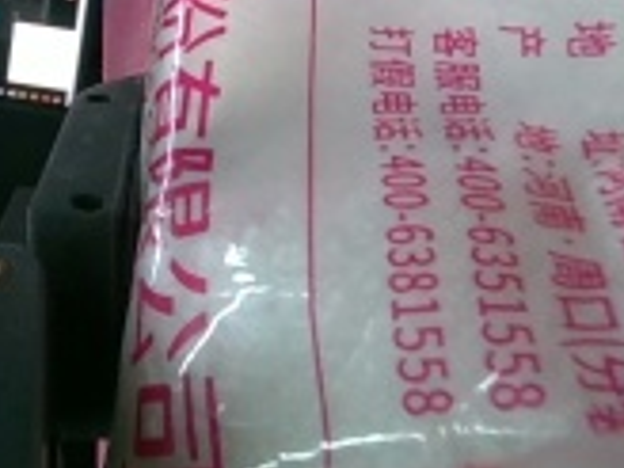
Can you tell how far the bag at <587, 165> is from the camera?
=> 9.4cm.
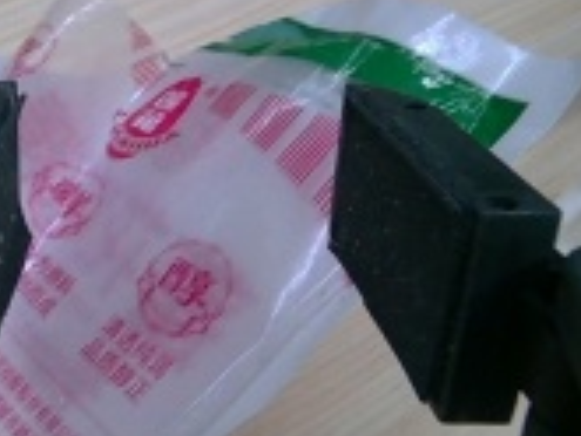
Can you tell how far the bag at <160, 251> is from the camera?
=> 15.6cm.
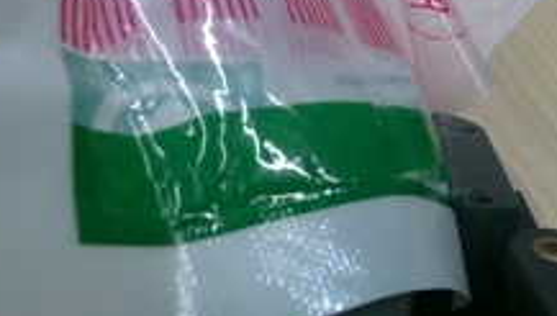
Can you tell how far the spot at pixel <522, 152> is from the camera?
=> 24.8cm.
